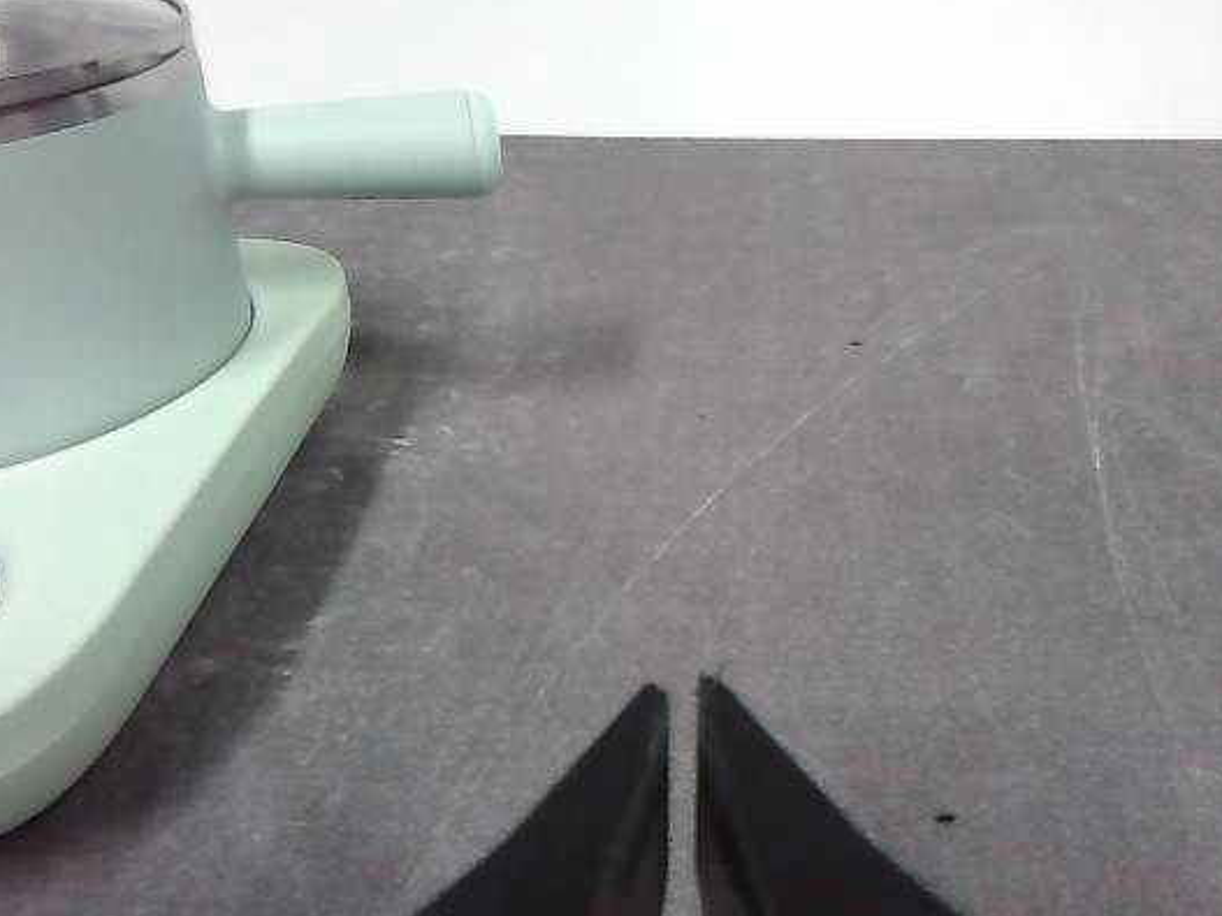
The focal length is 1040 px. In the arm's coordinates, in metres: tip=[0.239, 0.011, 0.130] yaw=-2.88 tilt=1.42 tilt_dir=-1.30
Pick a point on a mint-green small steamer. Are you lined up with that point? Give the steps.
Mint-green small steamer: at (56, 265)
Spot straight below the gripper: below the picture
Error right in the picture ~ -0.152 m
Error up in the picture ~ 0.156 m
Picture right, in the arm's axes = (cos(yaw), sin(yaw)) = (cos(-2.88), sin(-2.88)) = (-0.966, -0.259)
Picture up, in the arm's axes = (-sin(yaw), cos(yaw)) = (0.259, -0.966)
Move = error right * picture right + error up * picture up = -0.152 * (-0.966, -0.259) + 0.156 * (0.259, -0.966) = (0.187, -0.111) m
Goal = tip + move = (0.239, 0.011) + (0.187, -0.111) = (0.426, -0.100) m
Distance to move = sqrt(0.187**2 + (-0.111)**2) = 0.217 m
Lined up (within 0.02 m)? 0.217 >= 0.02, so no
